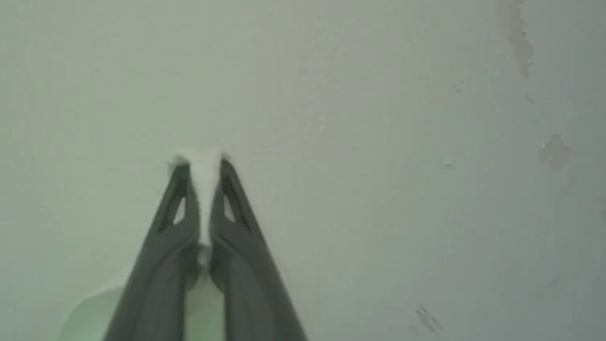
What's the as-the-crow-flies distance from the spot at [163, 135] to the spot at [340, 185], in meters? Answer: 0.073
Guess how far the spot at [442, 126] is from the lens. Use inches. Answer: 7.0
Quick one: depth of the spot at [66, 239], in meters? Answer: 0.133
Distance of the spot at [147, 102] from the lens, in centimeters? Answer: 14.7
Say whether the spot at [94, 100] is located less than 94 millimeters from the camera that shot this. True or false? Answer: false
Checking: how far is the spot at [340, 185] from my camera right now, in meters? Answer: 0.165
